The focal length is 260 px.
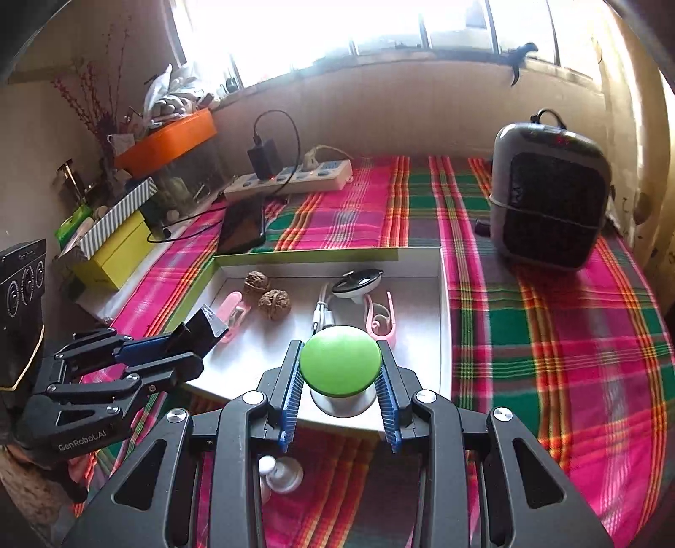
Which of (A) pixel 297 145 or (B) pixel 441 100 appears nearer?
(B) pixel 441 100

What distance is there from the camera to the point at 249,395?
0.258 feet

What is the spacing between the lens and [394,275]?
9.15 inches

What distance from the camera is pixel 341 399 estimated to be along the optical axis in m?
0.10

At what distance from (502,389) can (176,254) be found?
18.74 inches

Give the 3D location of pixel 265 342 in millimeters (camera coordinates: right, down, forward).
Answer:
(-62, 52, 219)

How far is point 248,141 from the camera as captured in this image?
0.53 m

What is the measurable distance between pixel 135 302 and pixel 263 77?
0.53m

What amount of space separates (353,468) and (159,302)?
12.81 inches

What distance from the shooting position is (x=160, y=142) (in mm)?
383

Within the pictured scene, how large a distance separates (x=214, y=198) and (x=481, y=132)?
59.2 centimetres

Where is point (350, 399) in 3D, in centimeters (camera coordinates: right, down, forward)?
(0.6, 5.0, 10.3)

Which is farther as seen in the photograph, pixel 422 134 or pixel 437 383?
pixel 422 134

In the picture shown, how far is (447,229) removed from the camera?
10.74 inches

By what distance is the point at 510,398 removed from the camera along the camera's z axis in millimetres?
135

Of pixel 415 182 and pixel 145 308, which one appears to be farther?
pixel 415 182

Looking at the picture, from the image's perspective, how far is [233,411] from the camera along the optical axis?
0.07 metres

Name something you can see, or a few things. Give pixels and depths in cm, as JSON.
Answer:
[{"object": "grey heater", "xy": [551, 198], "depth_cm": 14.8}, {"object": "plaid cloth", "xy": [549, 337], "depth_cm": 15.3}, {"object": "green-capped white knob", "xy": [340, 365], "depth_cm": 9.9}, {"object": "small white knob", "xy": [281, 472], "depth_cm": 12.3}]
